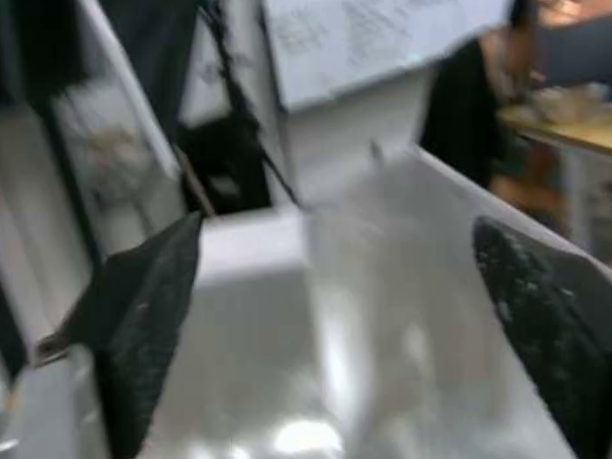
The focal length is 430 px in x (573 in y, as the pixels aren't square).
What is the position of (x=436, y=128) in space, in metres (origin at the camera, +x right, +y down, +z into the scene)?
(0.507, -0.291, 1.640)

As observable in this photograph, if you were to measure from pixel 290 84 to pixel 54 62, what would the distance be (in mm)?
1602

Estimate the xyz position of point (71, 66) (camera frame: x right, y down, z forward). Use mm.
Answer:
(-558, -292, 1001)

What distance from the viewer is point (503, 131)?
149.3 centimetres

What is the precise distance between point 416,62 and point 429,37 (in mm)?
132

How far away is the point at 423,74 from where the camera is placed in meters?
2.63

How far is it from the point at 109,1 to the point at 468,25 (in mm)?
2136

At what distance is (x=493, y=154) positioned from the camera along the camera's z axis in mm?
1518

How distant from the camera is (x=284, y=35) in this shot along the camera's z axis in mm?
2364

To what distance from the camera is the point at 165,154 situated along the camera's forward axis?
1.10 meters

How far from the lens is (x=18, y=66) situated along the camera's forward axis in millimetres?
827

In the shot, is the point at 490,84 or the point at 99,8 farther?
the point at 490,84

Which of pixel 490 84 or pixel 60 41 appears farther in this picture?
pixel 490 84

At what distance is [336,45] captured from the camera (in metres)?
2.42

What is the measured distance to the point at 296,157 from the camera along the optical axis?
2.71 meters

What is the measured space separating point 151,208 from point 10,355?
38.96 inches

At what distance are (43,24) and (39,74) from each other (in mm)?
85

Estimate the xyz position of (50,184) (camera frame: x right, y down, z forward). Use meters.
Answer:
(-0.660, -0.087, 1.089)

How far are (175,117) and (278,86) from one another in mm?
1302

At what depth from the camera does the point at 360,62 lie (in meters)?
2.46
